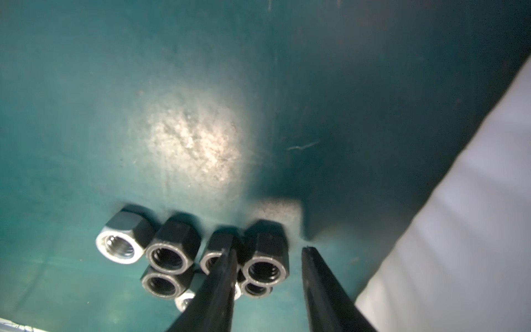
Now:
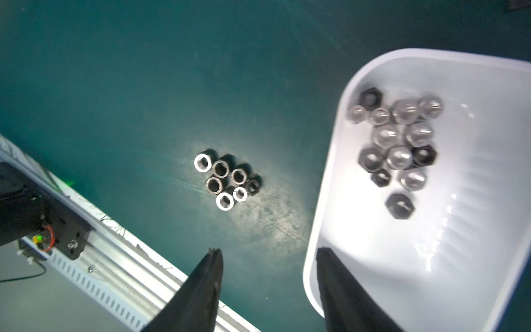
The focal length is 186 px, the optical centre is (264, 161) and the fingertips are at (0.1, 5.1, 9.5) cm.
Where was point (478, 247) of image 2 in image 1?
out of view
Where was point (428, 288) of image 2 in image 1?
out of view
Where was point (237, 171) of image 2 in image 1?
[215, 257]
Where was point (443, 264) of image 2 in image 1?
out of view
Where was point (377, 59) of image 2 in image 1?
out of view
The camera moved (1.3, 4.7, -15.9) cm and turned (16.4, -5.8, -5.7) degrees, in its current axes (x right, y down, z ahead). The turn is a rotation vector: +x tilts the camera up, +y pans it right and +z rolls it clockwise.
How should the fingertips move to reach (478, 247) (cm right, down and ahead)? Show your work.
In image 1: out of view, so can't triangulate
Depth by eye ≈ 18.2 cm
Right of the camera ≈ 21.0 cm
Down from the camera ≈ 7.9 cm
Offset = (right, down, depth) - fingertips = (21.0, 7.9, 18.2) - (0.1, 5.1, 9.5) = (20.9, 2.8, 8.7) cm
Between the fingers? no
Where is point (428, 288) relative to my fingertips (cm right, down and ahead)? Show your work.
In image 1: out of view, so can't triangulate
Depth by eye ≈ 21.5 cm
Right of the camera ≈ 19.0 cm
Down from the camera ≈ 13.7 cm
Offset = (right, down, depth) - fingertips = (19.0, 13.7, 21.5) - (0.1, 5.1, 9.5) = (18.9, 8.6, 12.0) cm
Between the fingers? no
